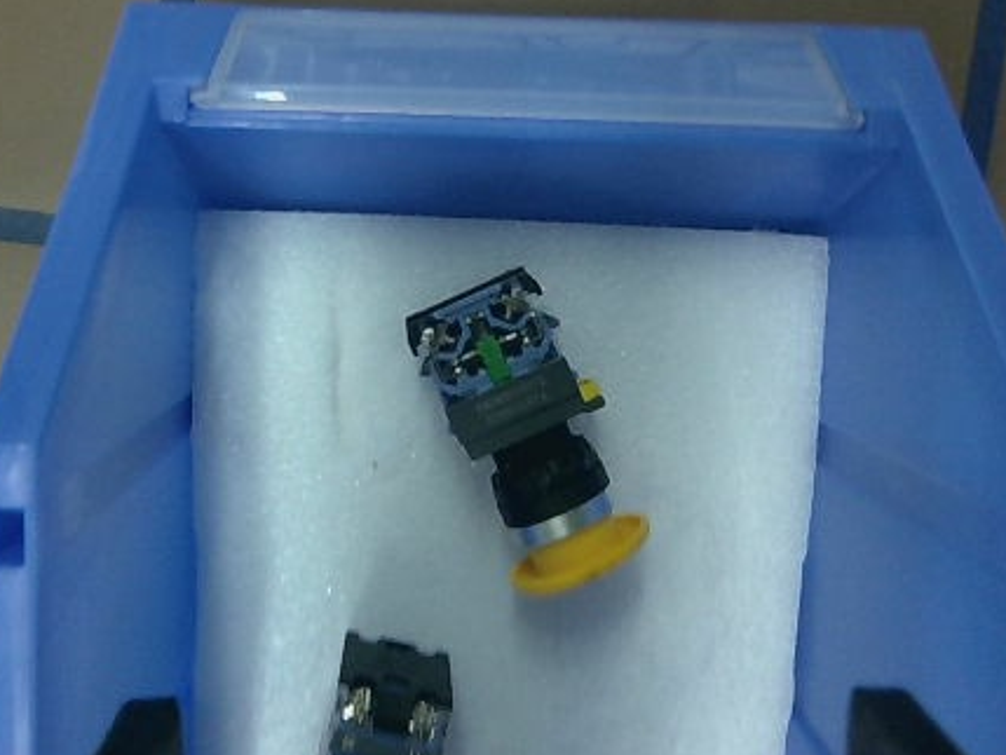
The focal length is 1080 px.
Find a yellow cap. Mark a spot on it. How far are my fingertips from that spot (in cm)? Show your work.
Where the fingertips would meet: at (505, 719), depth ≈ 16.0 cm
Yellow cap: at (589, 554), depth ≈ 27.1 cm
Ahead = object depth - fingertip depth = 27.1 - 16.0 = 11.1 cm
Right of the fingertips ≈ 2.9 cm
Down from the fingertips ≈ -0.1 cm
Distance = sqrt(ahead^2 + right^2 + down^2) = sqrt(11.1^2 + 2.9^2 + (-0.1)^2) = 11.5 cm
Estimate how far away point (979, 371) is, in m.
0.218
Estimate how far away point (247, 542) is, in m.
0.296
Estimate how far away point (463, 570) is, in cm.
29.7
